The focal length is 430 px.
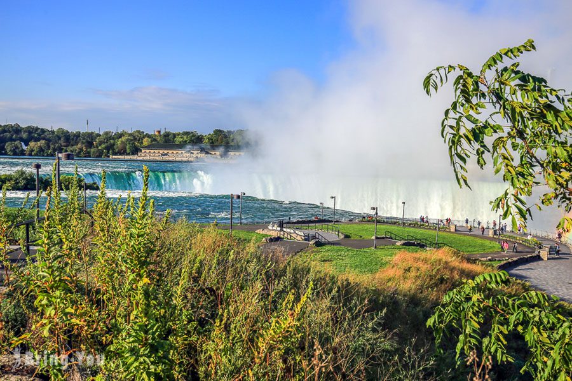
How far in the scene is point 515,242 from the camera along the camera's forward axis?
121ft

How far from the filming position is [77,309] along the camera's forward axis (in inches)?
155

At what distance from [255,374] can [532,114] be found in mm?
3108

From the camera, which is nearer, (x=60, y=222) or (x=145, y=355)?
(x=145, y=355)

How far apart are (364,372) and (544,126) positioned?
3.59m

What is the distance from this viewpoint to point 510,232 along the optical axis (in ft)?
165

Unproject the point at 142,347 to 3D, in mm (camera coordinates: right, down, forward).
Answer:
(-1066, 1165, 3188)

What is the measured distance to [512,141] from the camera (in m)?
3.02

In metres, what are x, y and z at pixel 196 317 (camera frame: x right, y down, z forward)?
(-1.12, 1.59, 5.38)

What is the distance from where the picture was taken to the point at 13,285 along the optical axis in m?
5.15

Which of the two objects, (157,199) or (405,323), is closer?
(405,323)

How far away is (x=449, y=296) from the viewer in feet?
10.3

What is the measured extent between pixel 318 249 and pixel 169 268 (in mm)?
18319

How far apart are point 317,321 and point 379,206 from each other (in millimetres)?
65848

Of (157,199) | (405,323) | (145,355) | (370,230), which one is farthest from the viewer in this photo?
(157,199)

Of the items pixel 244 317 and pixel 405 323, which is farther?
pixel 405 323

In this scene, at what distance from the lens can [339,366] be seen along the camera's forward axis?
17.7ft

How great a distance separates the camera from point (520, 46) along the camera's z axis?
2975mm

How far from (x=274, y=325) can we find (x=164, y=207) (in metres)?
53.3

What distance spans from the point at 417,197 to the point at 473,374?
201 ft

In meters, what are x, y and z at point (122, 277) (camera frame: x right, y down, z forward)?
(-1.65, 0.88, 4.36)

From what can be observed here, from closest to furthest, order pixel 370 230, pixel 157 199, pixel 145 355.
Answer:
pixel 145 355
pixel 370 230
pixel 157 199

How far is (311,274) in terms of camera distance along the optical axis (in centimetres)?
811
